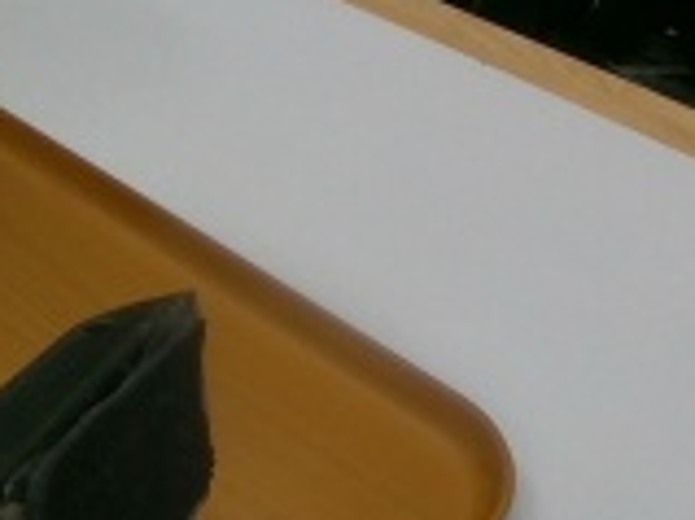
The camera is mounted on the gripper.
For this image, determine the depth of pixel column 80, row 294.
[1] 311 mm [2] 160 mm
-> 1
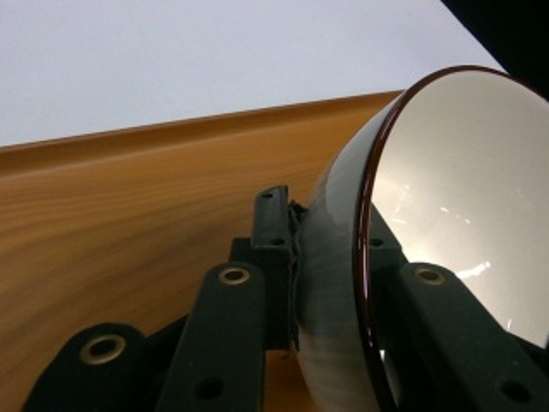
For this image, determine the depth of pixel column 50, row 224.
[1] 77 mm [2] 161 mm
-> 2
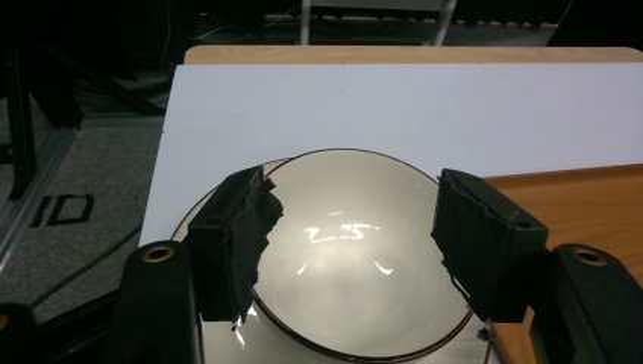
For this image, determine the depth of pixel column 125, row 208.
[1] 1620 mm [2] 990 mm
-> 2
